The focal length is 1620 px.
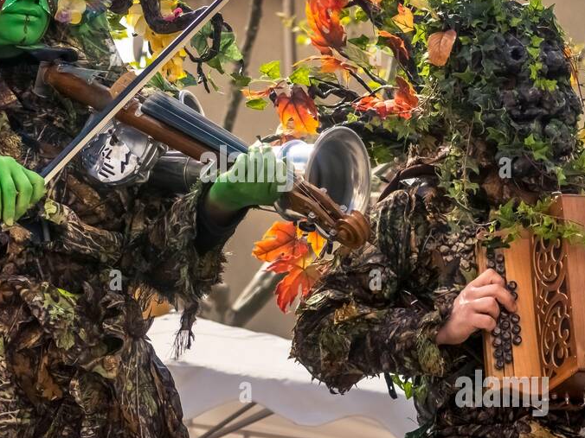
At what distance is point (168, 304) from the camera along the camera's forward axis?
4603 millimetres

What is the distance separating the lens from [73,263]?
4.38 metres

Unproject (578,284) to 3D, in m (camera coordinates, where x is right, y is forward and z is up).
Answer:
(0.74, 4.23, -0.17)

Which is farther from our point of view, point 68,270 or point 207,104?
point 207,104

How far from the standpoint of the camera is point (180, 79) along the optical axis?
4834mm

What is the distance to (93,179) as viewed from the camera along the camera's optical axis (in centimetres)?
438

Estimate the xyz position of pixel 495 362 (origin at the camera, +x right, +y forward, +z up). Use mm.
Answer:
(533, 4281, -377)

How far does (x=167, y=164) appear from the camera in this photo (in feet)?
14.7

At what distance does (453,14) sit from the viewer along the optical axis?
186 inches

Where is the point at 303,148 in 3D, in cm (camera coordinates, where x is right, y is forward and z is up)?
(3, 425, 19)

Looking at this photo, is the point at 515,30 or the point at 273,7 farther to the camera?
the point at 273,7

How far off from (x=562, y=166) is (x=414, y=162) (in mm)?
441

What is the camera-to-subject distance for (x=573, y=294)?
13.8 feet

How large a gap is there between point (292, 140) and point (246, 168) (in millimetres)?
552

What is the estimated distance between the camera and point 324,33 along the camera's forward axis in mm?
5181

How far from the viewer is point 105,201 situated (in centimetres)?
443

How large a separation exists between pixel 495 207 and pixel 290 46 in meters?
10.2

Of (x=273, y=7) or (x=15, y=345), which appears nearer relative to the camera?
(x=15, y=345)

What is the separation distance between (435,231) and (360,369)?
45 cm

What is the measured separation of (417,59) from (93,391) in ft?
5.06

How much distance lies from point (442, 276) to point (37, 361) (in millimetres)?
1183
